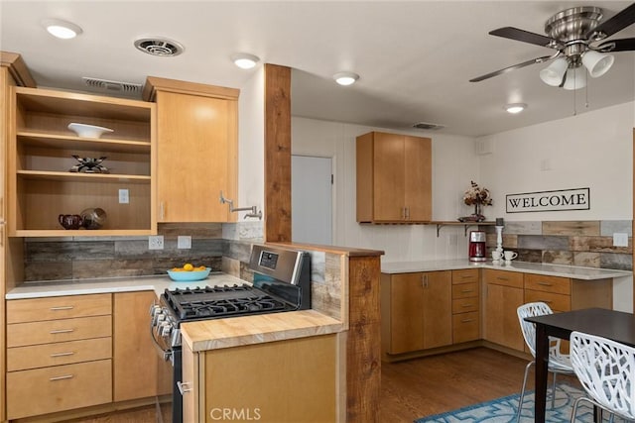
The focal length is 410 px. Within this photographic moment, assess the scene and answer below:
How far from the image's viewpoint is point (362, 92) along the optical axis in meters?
3.22

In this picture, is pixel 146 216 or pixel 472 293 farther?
pixel 472 293

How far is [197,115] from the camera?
121 inches

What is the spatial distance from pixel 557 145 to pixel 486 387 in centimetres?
250

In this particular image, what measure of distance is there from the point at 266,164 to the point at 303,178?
4.59 feet

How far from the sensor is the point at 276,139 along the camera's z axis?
2.65 meters

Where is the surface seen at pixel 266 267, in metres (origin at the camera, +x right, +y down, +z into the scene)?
(-0.30, 0.33, 2.42)

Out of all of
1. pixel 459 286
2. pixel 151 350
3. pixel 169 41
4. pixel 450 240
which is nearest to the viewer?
pixel 169 41

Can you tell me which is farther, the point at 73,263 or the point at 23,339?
the point at 73,263

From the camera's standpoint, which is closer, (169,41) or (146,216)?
(169,41)

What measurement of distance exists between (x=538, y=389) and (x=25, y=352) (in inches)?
119

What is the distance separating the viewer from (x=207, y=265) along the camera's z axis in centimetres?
355

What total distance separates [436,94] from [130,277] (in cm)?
284

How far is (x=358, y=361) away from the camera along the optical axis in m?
1.92

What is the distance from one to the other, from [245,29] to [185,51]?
491mm

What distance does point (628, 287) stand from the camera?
11.5 ft

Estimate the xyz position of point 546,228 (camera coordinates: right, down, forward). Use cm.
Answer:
(234, 17, 419)

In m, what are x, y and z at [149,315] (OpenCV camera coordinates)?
(-1.17, 0.72, 2.84)

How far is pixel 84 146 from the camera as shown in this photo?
3.07m

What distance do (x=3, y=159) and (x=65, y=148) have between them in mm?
561

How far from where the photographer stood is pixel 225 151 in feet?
10.4

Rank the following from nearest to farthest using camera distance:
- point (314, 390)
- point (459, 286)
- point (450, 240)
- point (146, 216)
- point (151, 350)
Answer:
point (314, 390) → point (151, 350) → point (146, 216) → point (459, 286) → point (450, 240)

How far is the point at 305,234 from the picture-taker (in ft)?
13.2
